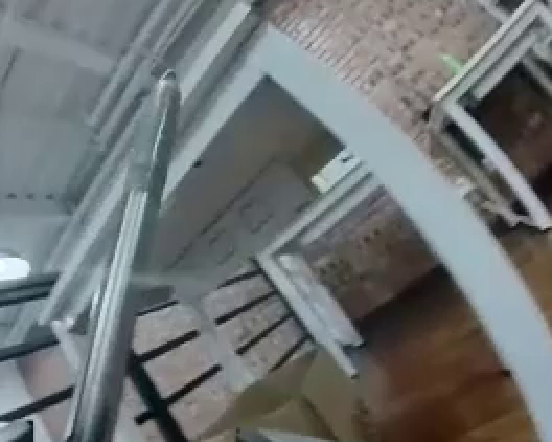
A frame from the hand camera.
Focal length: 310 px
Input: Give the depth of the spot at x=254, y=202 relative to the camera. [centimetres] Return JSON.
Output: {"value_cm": 78.3}
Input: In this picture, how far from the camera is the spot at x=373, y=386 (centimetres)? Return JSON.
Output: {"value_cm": 117.5}
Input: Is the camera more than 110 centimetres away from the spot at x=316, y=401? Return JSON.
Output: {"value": false}
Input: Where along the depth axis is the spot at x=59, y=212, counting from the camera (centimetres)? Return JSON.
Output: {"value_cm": 304.5}
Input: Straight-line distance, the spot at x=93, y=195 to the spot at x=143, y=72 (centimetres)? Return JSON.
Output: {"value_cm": 140.6}
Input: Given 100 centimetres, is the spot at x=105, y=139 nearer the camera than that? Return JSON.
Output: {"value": false}
